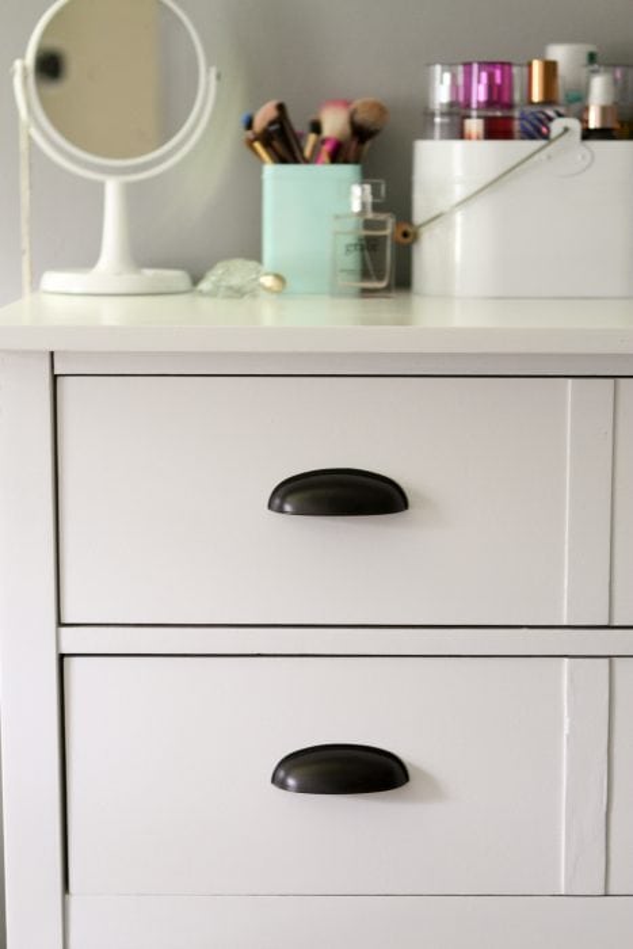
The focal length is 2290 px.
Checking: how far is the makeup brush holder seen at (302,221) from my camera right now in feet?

6.5 feet

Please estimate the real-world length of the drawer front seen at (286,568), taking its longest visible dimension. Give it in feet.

1.2 feet

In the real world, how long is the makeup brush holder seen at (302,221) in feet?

0.4 feet

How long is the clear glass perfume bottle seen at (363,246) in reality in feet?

0.3 feet

